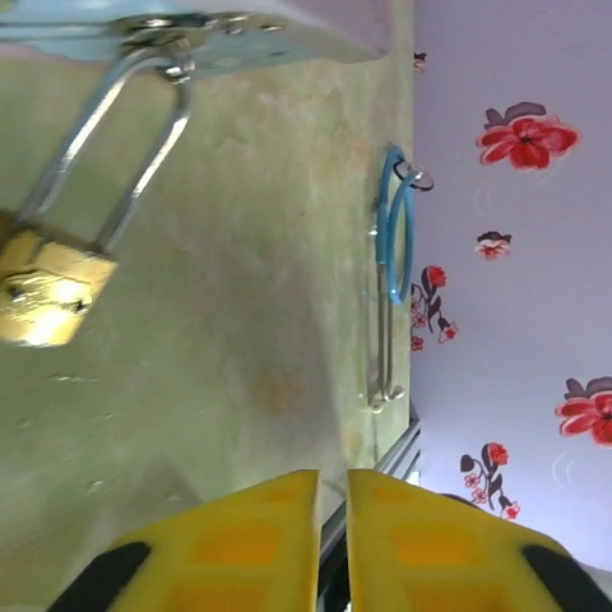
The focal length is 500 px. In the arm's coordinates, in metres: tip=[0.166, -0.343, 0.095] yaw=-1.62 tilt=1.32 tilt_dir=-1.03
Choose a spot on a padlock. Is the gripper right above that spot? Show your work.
Padlock: pixel (26, 290)
Going straight down, the gripper lands at: (10, 430)
Offset right in the picture ≈ -0.012 m, after correcting for the viewing angle (in raw pixels, the point is right of the landing spot)
Offset up in the picture ≈ 0.033 m
Picture right, in the arm's axes = (cos(yaw), sin(yaw)) = (cos(-1.62), sin(-1.62)) = (-0.049, -0.999)
Picture up, in the arm's axes = (-sin(yaw), cos(yaw)) = (0.999, -0.049)
Move = offset right × picture right + offset up × picture up = -0.012 × (-0.049, -0.999) + 0.033 × (0.999, -0.049) = (0.034, 0.010) m
Goal = tip + move = (0.166, -0.343) + (0.034, 0.010) = (0.200, -0.333) m
Length of the move = √(0.034² + 0.010²) = 0.035 m
Lined up (within 0.02 m)? 0.035 ≥ 0.02, so no
